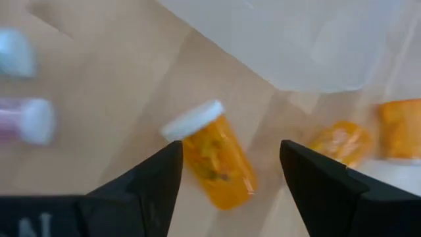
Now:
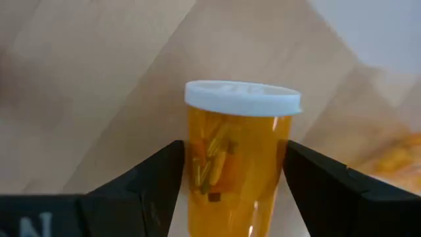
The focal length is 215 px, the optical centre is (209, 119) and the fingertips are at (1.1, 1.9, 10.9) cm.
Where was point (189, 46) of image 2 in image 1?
[167, 93]
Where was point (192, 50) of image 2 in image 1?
[169, 95]
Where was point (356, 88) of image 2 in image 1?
[279, 104]
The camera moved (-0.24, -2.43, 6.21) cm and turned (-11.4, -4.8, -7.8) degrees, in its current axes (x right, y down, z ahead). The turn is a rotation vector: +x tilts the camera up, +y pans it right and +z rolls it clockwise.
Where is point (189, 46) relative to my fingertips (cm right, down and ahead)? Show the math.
In image 1: (167, 93)
Lens distortion: small
With the camera's turn undone = (167, 93) rotated by (11.4, 4.8, 7.8) degrees = (191, 44)
Disparity in x = 191 − 189 = 2 px, too small to triangulate
Depth ≈ 9.8 cm
Right of the camera = (x − centre x) × depth / focal length = (189 − 209) × 9.8 / 215 = -0.9 cm
Down from the camera = (y − centre y) × depth / focal length = (46 − 119) × 9.8 / 215 = -3.3 cm
From the fingertips = (right, down, depth) − fingertips = (-0.9, -3.3, 9.8) − (1.1, 1.9, 10.9) = (-2.0, -5.2, -1.1) cm
Between the fingers? no
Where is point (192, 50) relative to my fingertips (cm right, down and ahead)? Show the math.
In image 1: (169, 95)
Lens distortion: small
With the camera's turn undone = (169, 95) rotated by (11.4, 4.8, 7.8) degrees = (193, 46)
Disparity in y = 46 − 50 = -4 px, too small to triangulate
Depth ≈ 9.8 cm
Right of the camera = (x − centre x) × depth / focal length = (192 − 209) × 9.8 / 215 = -0.8 cm
Down from the camera = (y − centre y) × depth / focal length = (50 − 119) × 9.8 / 215 = -3.1 cm
From the fingertips = (right, down, depth) − fingertips = (-0.8, -3.1, 9.8) − (1.1, 1.9, 10.9) = (-1.9, -5.0, -1.1) cm
Between the fingers? no
